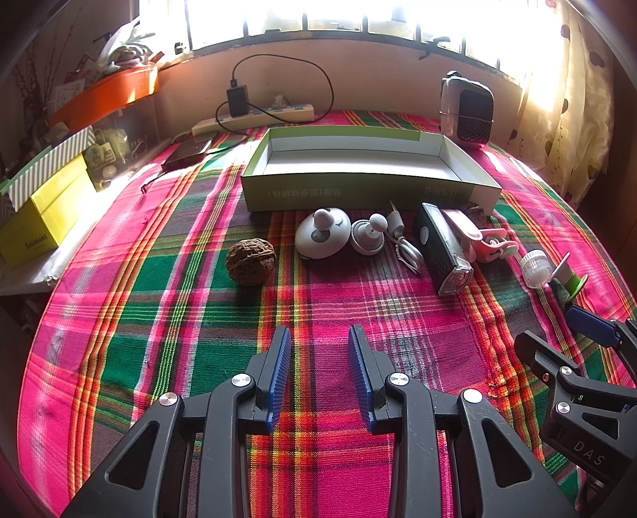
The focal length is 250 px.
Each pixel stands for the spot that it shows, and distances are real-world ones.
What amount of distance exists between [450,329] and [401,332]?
0.102 ft

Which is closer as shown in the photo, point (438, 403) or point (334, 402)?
point (438, 403)

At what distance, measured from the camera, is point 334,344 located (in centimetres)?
12.5

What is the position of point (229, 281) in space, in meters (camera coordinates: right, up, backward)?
(-0.059, -0.007, -0.156)

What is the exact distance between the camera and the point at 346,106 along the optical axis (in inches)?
19.82

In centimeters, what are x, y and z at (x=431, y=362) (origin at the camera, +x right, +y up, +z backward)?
(6.0, -4.9, -11.4)

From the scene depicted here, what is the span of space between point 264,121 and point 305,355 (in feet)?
1.50

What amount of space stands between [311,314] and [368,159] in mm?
220

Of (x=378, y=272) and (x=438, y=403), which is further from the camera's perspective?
(x=378, y=272)

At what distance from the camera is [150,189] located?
265 millimetres

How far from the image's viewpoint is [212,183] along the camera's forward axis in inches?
10.03

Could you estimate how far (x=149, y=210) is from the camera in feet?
0.74

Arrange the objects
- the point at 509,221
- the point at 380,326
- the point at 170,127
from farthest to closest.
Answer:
1. the point at 170,127
2. the point at 509,221
3. the point at 380,326

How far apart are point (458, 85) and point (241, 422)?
47.5 centimetres

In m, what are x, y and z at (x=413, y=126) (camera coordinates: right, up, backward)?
(0.200, 0.302, -0.425)

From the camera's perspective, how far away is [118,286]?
0.15 m

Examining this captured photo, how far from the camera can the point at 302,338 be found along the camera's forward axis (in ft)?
0.42

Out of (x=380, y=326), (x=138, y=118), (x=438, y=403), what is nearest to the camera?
(x=438, y=403)

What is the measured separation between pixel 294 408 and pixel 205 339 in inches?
2.54

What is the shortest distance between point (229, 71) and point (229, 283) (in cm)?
55.6

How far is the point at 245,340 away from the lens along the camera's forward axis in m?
0.13

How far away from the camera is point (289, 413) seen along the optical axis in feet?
0.33

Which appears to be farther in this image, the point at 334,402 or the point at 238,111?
the point at 238,111
